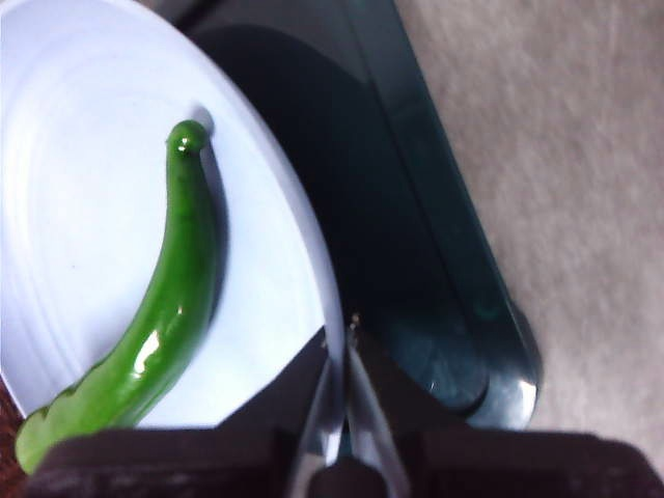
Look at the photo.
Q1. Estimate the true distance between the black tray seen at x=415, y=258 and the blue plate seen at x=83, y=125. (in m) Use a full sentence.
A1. The 3D distance between the black tray seen at x=415, y=258 and the blue plate seen at x=83, y=125 comes to 0.132 m.

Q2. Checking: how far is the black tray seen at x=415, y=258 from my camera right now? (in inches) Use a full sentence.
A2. Seen from the camera, the black tray seen at x=415, y=258 lies at a depth of 5.2 in.

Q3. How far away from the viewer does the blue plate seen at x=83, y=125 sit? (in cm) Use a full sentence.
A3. The distance between the lens and the blue plate seen at x=83, y=125 is 17.3 cm.

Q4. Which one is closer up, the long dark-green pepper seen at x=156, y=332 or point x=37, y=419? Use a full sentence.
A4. Of the long dark-green pepper seen at x=156, y=332 and point x=37, y=419, the one in front from the camera's view is the long dark-green pepper seen at x=156, y=332.

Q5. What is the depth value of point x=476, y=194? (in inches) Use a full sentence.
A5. The range from the camera to point x=476, y=194 is 4.8 in.

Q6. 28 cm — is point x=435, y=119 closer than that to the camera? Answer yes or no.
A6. yes

